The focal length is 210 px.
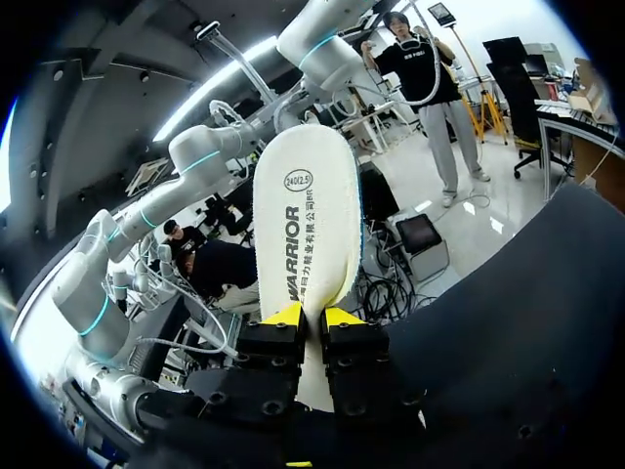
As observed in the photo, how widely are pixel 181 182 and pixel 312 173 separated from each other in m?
0.461

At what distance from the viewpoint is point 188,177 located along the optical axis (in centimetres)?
42.1

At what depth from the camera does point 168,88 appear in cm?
233.4

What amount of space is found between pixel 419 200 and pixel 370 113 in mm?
2584

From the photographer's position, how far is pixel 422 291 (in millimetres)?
978

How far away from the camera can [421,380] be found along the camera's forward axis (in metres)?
0.192

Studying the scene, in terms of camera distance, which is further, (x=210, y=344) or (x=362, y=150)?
(x=362, y=150)

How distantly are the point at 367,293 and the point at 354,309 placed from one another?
0.128 metres

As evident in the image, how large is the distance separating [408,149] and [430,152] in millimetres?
606

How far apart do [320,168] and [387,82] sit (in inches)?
269.01

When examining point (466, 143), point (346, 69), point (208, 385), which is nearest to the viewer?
point (346, 69)

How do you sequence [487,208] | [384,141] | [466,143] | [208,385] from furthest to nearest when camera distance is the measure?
[384,141], [466,143], [487,208], [208,385]

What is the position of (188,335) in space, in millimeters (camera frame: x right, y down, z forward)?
(-1254, 1054, 1589)

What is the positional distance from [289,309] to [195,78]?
4.481 m

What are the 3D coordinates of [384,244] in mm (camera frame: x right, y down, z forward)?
(407, 85, 1157)

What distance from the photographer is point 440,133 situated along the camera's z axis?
1.277 metres

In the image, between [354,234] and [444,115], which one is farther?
[444,115]

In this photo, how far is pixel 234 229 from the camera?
11.542ft

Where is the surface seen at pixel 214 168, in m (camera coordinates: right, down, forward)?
(-0.245, -0.151, 0.449)

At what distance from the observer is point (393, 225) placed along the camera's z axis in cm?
119.5

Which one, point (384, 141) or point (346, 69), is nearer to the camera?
point (346, 69)

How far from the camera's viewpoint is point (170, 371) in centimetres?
83.4

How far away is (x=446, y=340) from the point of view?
216 mm
